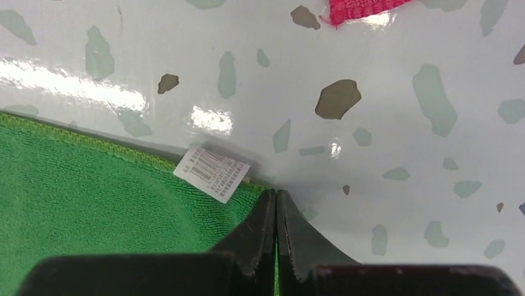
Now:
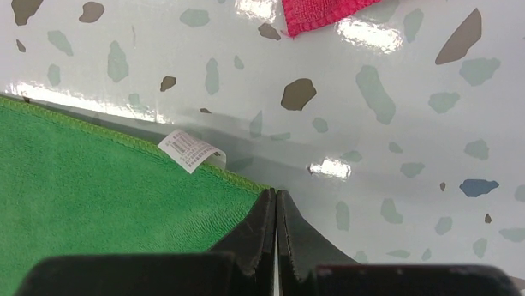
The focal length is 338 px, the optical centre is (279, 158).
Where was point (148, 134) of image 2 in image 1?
[141, 146]
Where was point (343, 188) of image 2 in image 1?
[384, 210]
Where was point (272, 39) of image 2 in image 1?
[309, 27]
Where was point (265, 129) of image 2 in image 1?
[292, 142]
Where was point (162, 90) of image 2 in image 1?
[160, 92]
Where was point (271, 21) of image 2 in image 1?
[309, 4]
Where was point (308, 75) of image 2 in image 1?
[353, 75]
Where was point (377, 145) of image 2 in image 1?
[429, 161]
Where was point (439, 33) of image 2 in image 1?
[524, 25]
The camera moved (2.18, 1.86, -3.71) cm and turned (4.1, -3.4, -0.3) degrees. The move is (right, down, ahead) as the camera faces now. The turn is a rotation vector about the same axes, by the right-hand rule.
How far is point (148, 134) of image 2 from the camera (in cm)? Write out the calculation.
In image 1: (141, 146)
Lens distortion: small
Without the rotation = (141, 146) rotated by (-4.1, 3.4, 0.3) degrees = (164, 170)
Parallax in y = 170 − 134 = 36 px
Pixels from centre = 170 − 158 = 12 px
Depth = (focal length × move down − pixels from centre × move ahead) ÷ parallax = (338 × 1.86 − 12 × (-3.71)) ÷ 36 = (628.68 − (-44.52)) ÷ 36 = 673.2 ÷ 36 = 18.7 cm
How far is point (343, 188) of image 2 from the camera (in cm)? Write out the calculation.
In image 1: (384, 210)
Lens distortion: small
Without the rotation = (384, 210) rotated by (-4.1, 3.4, 0.3) degrees = (408, 237)
Parallax in x = 408 − 343 = 65 px
Pixels from centre = 408 − 279 = 129 px
Depth = (focal length × move right − pixels from centre × move ahead) ÷ parallax = (338 × 2.18 − 129 × (-3.71)) ÷ 65 = (736.84 − (-478.59)) ÷ 65 = 1215.43 ÷ 65 = 18.7 cm
